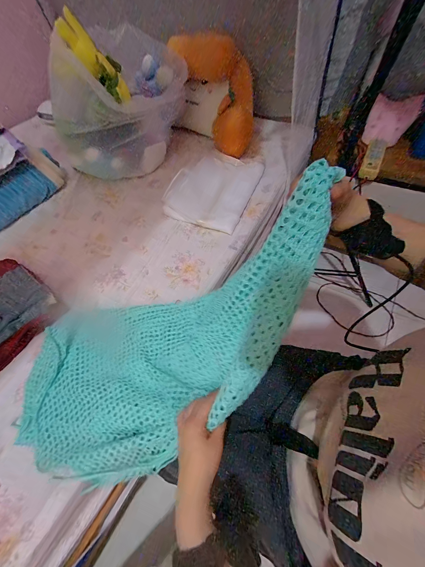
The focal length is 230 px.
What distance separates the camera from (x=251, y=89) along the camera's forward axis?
736mm

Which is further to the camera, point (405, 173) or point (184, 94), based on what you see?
point (184, 94)

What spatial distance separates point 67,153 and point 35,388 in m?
0.70

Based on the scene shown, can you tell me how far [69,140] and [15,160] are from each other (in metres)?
0.17

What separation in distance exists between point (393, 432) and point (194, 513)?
0.24m

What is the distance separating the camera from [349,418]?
0.26 meters

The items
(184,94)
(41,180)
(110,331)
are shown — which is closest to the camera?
(110,331)

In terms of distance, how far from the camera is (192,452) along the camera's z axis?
1.039ft

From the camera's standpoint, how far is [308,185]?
238 mm

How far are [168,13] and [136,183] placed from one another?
0.46 meters

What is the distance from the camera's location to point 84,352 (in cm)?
50.2

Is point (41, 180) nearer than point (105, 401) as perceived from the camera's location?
No

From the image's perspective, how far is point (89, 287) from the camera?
0.60m

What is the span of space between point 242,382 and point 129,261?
1.582 feet

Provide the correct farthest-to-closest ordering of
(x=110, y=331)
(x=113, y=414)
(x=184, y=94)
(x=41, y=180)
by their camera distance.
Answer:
1. (x=184, y=94)
2. (x=41, y=180)
3. (x=110, y=331)
4. (x=113, y=414)

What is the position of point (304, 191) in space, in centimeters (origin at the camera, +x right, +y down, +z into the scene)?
(9.8, -9.8, 24.2)

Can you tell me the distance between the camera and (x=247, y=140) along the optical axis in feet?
3.13

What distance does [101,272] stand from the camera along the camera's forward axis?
0.63 metres

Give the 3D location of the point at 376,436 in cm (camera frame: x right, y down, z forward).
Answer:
(16.0, 14.8, 22.0)

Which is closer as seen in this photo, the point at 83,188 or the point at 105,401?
the point at 105,401

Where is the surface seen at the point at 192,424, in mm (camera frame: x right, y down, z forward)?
(-30, 213, 342)

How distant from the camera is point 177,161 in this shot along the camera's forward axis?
0.86m

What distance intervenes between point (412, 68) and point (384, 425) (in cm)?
78.2
